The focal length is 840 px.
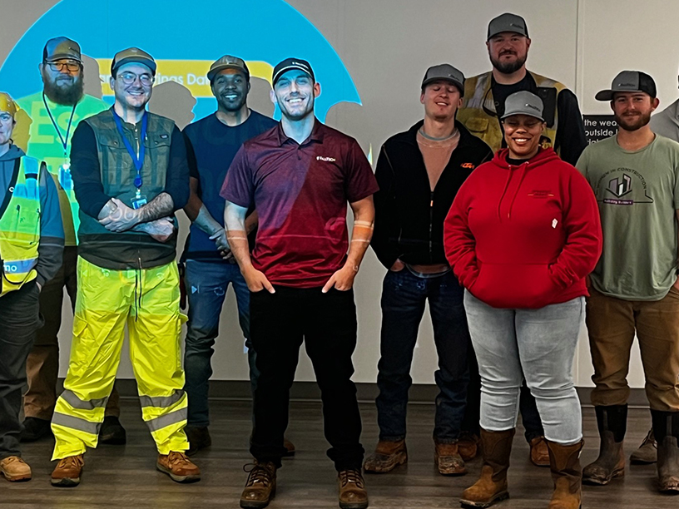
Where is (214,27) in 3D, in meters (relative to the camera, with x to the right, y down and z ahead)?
(-0.73, -1.32, 4.86)

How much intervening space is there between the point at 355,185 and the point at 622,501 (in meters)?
1.64

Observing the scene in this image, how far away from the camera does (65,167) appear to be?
4361mm

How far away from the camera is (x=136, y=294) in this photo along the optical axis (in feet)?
11.5

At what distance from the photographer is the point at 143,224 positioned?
350 centimetres

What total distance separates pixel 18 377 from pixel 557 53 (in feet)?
11.4

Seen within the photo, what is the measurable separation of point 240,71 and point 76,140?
0.93m

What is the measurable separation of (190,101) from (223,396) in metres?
1.77

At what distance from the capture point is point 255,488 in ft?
10.8

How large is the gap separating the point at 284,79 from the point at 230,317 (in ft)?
6.81

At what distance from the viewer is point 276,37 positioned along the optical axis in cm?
489

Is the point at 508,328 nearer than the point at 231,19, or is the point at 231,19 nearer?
the point at 508,328

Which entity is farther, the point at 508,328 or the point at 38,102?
the point at 38,102

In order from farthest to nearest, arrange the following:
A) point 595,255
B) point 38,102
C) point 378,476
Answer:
point 38,102 > point 378,476 > point 595,255

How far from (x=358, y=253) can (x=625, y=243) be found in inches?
43.1

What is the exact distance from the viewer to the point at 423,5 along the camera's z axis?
4.99 metres

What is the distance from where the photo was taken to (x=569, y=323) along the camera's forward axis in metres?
3.18

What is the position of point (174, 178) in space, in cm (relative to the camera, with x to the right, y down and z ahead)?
(-71, -33, 358)

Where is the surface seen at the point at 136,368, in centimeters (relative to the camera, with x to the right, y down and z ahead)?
(-87, 49, 357)

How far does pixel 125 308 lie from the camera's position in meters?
3.50

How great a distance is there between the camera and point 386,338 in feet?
12.4

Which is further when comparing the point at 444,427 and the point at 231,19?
the point at 231,19

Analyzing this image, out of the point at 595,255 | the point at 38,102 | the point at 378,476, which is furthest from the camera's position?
the point at 38,102
